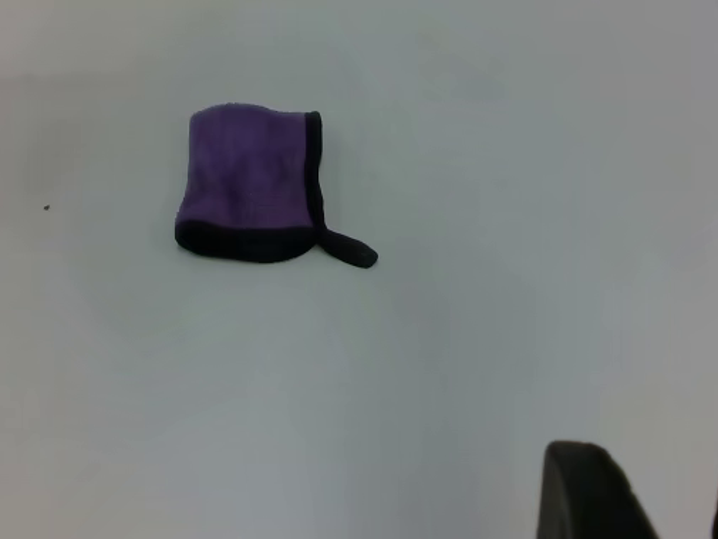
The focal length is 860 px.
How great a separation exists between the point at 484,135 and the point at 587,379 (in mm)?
199

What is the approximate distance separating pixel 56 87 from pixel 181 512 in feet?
1.13

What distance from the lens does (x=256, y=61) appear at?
663 millimetres

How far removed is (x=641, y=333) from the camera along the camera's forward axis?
0.54m

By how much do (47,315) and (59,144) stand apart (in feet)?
0.46

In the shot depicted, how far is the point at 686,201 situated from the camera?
60.3 cm

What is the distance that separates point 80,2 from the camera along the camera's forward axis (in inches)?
27.20

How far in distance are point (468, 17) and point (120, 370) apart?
395mm

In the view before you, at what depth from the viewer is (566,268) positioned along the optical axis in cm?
56.7

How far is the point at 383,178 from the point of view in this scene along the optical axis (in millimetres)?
603

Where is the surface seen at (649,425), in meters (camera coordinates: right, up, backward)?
(0.166, -0.090, -0.508)

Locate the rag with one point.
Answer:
[249, 184]

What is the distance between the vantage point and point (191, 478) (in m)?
0.48

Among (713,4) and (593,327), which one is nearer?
(593,327)

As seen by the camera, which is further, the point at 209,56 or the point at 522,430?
the point at 209,56

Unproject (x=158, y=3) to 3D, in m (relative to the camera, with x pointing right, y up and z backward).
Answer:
(-0.162, 0.215, -0.695)

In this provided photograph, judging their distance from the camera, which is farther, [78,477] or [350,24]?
[350,24]

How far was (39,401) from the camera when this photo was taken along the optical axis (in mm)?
499
